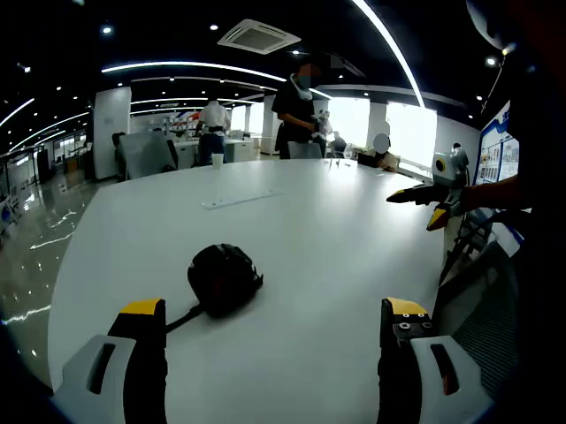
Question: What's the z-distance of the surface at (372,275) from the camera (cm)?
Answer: It's roughly 30.9 centimetres from the lens.

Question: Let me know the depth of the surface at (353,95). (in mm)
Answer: Around 4642 millimetres.

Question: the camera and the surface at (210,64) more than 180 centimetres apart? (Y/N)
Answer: Y

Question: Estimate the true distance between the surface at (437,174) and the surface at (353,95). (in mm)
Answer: Around 6075 millimetres, point to point.

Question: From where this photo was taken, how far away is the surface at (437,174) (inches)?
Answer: I'd say 10.7 inches.

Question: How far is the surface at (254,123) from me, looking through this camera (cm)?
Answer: 539.3 centimetres, roughly.

